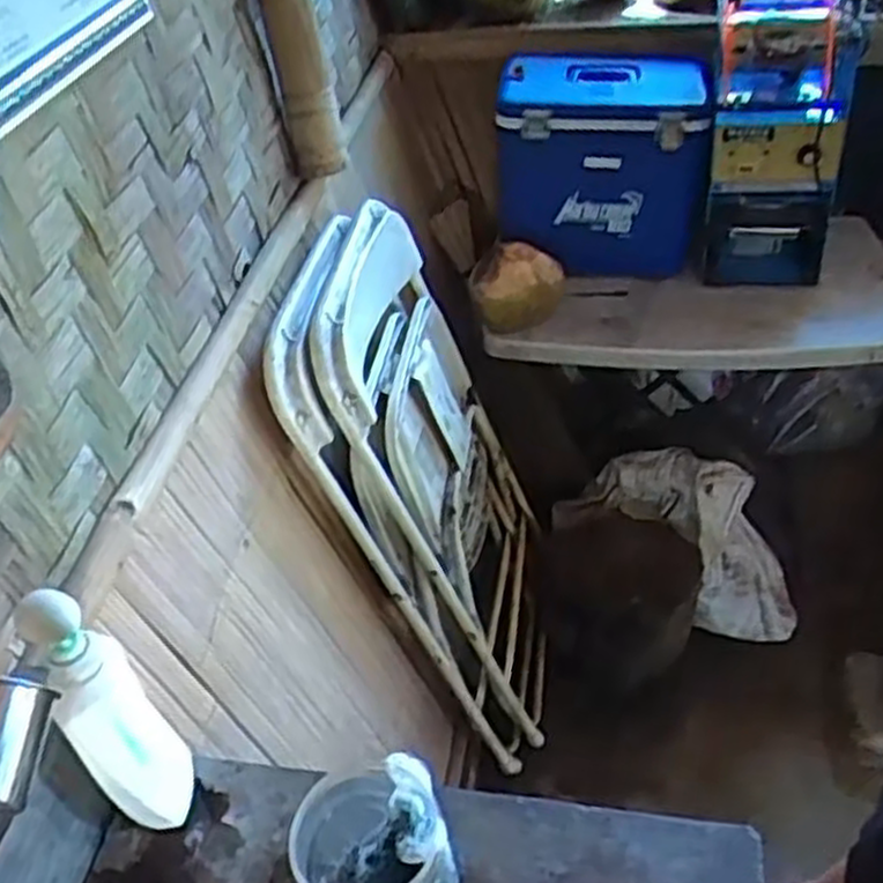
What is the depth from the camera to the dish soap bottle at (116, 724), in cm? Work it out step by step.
Edge pixels: (26, 594), (181, 827)
Physical size across the view ~ 21.1 cm
Apparent size = sqrt((181 - 26)**2 + (827 - 594)**2) = 280 px
Focal length ~ 930 px
Depth = focal length * physical size / apparent size = 930 * 21.1 / 280 = 70.1 cm
